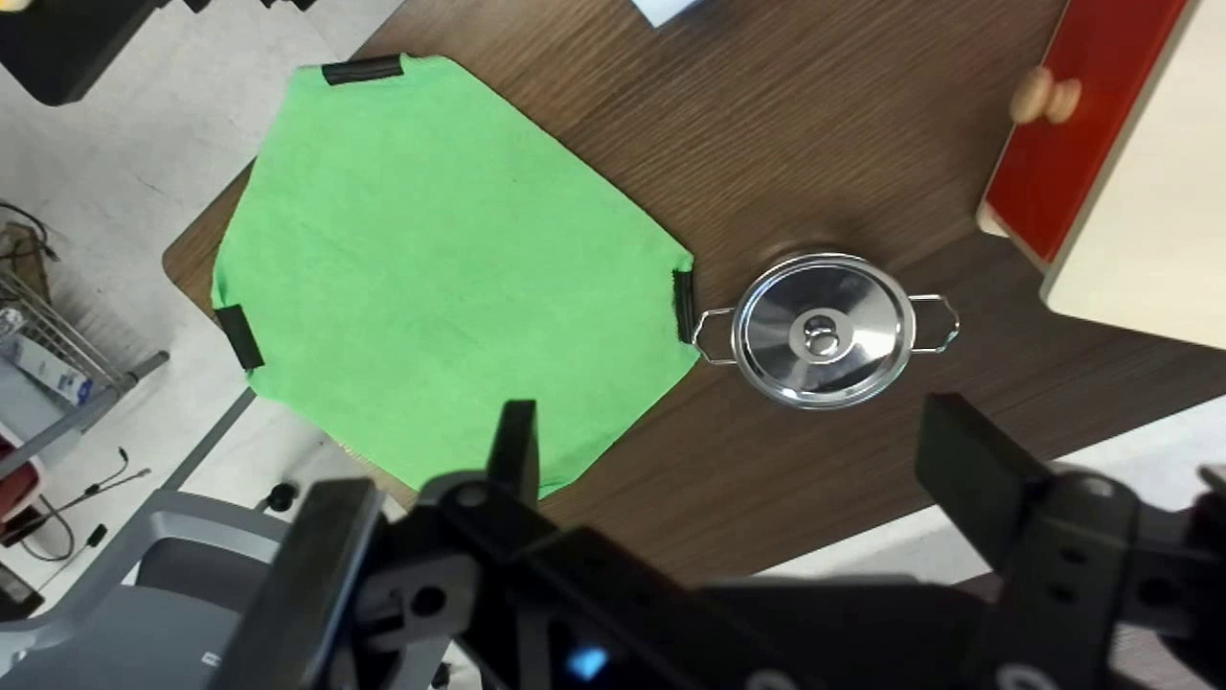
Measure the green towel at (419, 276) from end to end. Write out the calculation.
Physical size ≈ 29.8 cm
Opposite edges: (259, 154), (622, 431)
Size in pixels = √((622 - 259)² + (431 - 154)²) = 457 px
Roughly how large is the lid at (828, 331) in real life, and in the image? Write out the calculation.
Physical size ≈ 10.2 cm
Opposite edges: (734, 331), (914, 331)
Size in pixels = 914 - 734 = 180 px
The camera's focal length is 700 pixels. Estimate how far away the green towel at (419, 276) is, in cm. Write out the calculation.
Depth = focal length × physical size / size in pixels = 700 × 29.8 / 457 = 45.6 cm
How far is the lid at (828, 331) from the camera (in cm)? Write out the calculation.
Depth = focal length × physical size / size in pixels = 700 × 10.2 / 180 = 39.7 cm
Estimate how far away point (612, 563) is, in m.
0.090
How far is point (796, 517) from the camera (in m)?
0.520
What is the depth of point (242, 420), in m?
1.515
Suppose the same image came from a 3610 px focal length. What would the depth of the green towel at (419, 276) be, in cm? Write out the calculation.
Depth = focal length × physical size / size in pixels = 3610 × 29.8 / 457 = 235.4 cm
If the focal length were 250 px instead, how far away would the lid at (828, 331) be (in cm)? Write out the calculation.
Depth = focal length × physical size / size in pixels = 250 × 10.2 / 180 = 14.2 cm
